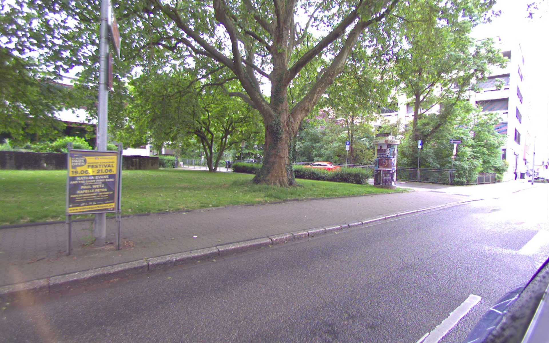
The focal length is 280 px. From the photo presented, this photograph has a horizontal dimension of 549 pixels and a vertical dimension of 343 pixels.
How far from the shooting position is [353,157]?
32501 mm

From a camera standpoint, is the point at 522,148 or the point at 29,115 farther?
the point at 522,148

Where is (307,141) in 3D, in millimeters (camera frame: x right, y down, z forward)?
(4524, -3221, 35322)

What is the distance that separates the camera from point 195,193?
9.86m

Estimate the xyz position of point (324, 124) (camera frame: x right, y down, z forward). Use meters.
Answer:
(6.99, -5.48, 36.72)

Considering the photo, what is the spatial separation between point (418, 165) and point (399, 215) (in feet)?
61.5

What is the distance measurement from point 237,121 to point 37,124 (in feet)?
49.3

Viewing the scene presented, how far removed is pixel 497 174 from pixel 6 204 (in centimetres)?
3616

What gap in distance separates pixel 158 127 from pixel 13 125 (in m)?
6.29

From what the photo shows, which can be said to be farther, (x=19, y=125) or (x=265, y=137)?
(x=19, y=125)

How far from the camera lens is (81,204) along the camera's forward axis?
421 centimetres

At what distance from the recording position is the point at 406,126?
35.3 m

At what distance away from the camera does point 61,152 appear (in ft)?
71.8

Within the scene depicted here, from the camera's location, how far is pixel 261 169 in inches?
491

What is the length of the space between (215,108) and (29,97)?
15842mm

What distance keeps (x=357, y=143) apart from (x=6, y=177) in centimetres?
2867

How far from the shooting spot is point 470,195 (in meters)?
15.1

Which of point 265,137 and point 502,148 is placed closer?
point 265,137

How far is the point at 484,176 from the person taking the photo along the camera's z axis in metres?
25.3

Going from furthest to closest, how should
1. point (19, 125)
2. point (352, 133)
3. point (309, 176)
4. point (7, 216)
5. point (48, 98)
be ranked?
point (352, 133)
point (309, 176)
point (19, 125)
point (48, 98)
point (7, 216)

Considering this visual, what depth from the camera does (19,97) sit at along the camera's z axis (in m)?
11.8

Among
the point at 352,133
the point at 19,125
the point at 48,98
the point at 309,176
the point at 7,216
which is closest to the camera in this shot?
the point at 7,216

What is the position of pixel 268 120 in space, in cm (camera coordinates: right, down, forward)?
(-11, -192, 1186)
